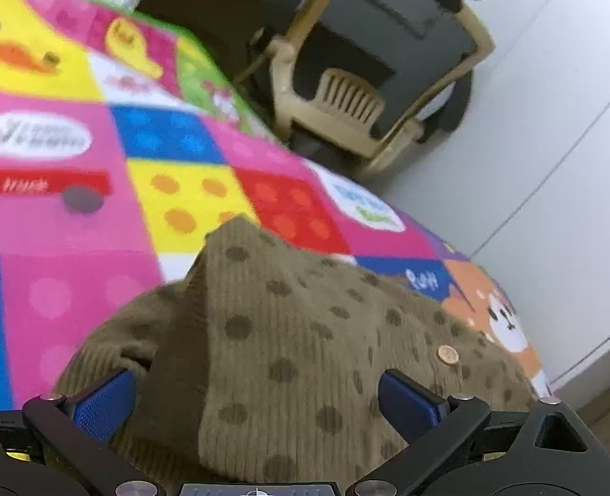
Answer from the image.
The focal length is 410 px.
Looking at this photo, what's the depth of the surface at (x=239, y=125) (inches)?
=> I'd estimate 29.0 inches.
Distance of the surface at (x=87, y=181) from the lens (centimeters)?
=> 24.5 centimeters or so.
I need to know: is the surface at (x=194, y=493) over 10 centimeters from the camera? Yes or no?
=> no
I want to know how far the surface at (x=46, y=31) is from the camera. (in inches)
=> Roughly 14.7 inches from the viewpoint.
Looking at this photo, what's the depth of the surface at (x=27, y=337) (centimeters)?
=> The depth is 15.1 centimeters.
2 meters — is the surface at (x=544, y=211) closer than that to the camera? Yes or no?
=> yes
